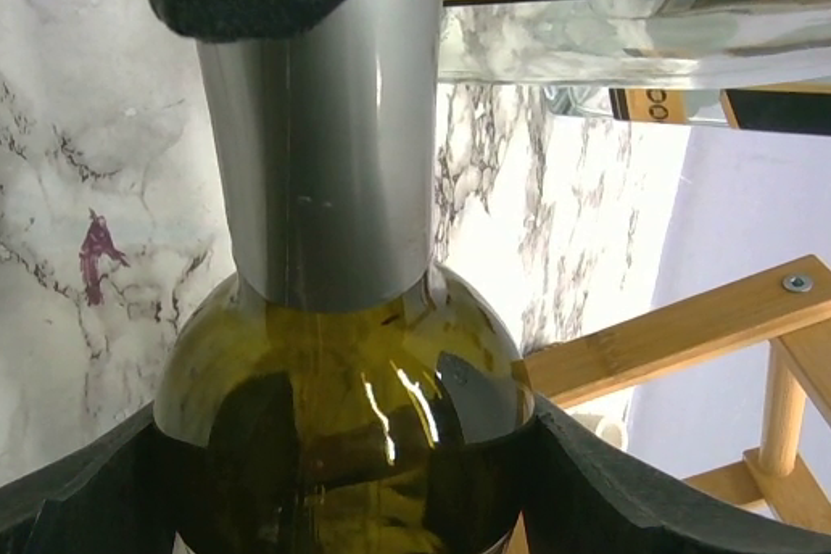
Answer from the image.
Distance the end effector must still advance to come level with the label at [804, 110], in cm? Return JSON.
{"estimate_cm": 16.1}
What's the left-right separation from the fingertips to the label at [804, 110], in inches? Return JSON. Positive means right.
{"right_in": 7.4}
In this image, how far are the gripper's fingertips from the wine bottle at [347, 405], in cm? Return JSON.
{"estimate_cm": 5.8}
